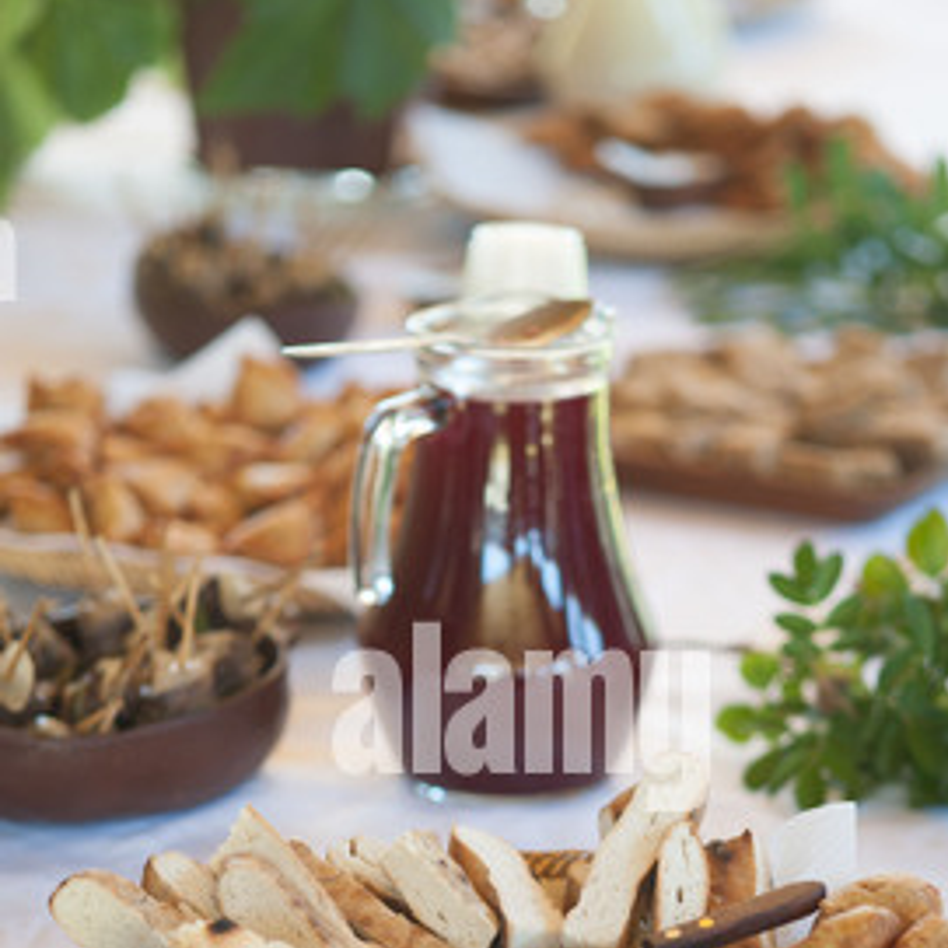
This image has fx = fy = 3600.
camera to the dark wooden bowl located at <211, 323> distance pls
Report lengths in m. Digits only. 2.76
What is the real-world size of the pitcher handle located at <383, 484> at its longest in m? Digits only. 0.12
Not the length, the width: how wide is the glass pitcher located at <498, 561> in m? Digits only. 0.15
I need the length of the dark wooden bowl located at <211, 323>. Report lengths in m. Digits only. 0.17
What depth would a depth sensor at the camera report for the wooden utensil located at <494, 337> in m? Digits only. 1.92
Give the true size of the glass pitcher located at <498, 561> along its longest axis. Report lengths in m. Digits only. 0.27
